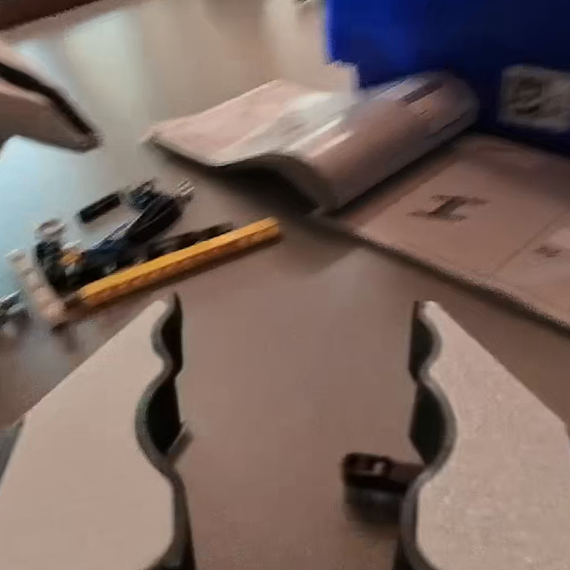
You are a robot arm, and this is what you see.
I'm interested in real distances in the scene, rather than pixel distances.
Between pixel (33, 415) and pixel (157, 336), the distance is 1.1 in.
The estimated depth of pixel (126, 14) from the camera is 28.7 in.
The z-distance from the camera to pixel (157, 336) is 4.5 in.
